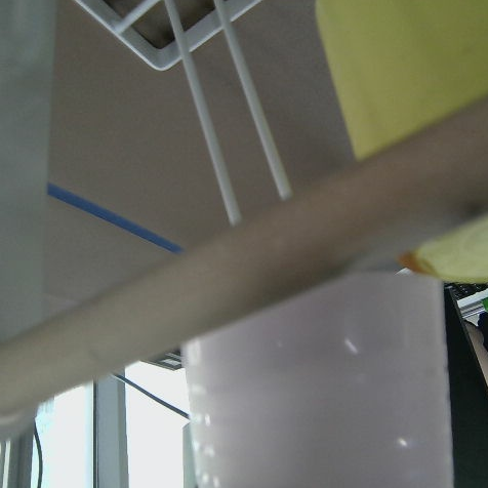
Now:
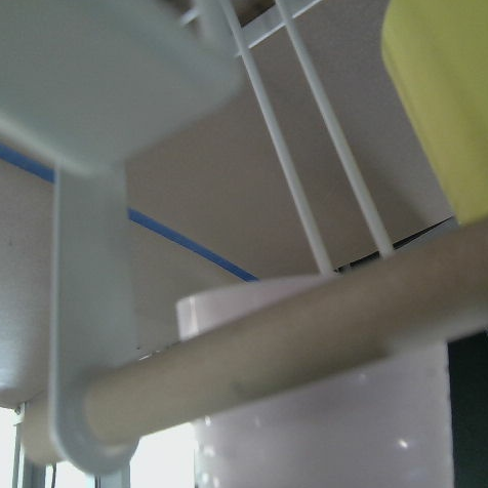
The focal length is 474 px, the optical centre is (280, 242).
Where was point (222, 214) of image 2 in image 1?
[192, 211]
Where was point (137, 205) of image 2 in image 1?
[106, 202]
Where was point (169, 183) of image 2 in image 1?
[136, 180]
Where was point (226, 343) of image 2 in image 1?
[85, 316]
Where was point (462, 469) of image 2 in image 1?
hidden
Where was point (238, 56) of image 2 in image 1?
[191, 54]
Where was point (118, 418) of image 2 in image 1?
out of view
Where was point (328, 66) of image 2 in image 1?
[283, 63]
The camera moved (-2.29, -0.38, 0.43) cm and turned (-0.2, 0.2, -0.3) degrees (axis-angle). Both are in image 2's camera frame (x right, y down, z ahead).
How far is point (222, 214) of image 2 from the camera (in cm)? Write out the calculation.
Match in image 1: (192, 211)
Lens distortion: small
Without the rotation = (192, 211) rotated by (0.2, -0.2, 0.3) degrees = (190, 209)
Disparity in x = 190 − 222 = -32 px
Pixels from centre = 190 − 280 = -90 px
Depth = (focal length × move right − pixels from centre × move ahead) / disparity = (474 × (-2.29) − (-90) × 0.43) / (-32) = (-1085.46 − (-38.7)) / (-32) = -1046.76 / (-32) = 32.7 cm
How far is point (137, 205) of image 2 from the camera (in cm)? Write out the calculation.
Match in image 1: (106, 202)
Lens distortion: small
Without the rotation = (106, 202) rotated by (0.2, -0.2, 0.3) degrees = (104, 199)
Disparity in x = 104 − 137 = -33 px
Pixels from centre = 104 − 280 = -176 px
Depth = (focal length × move right − pixels from centre × move ahead) / disparity = (474 × (-2.29) − (-176) × 0.43) / (-33) = (-1085.46 − (-75.68)) / (-33) = -1009.78 / (-33) = 30.6 cm
